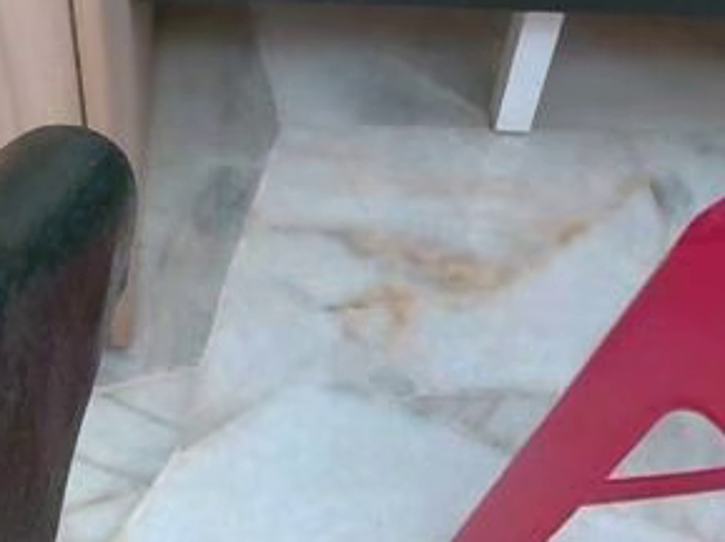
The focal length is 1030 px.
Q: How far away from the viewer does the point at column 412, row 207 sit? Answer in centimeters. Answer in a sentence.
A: The depth of the point at column 412, row 207 is 96.2cm.
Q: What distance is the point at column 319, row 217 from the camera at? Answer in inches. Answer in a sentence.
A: The depth of the point at column 319, row 217 is 37.1in.
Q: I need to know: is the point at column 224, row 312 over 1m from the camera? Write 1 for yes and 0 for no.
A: 0
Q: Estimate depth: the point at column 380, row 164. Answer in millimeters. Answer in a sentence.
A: The point at column 380, row 164 has a depth from the camera of 995mm.
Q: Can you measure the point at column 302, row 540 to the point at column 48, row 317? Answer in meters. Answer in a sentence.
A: The vector from the point at column 302, row 540 to the point at column 48, row 317 has a length of 0.688m.
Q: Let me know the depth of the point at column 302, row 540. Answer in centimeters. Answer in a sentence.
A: Relative to the camera, the point at column 302, row 540 sits at a depth of 74.3cm.
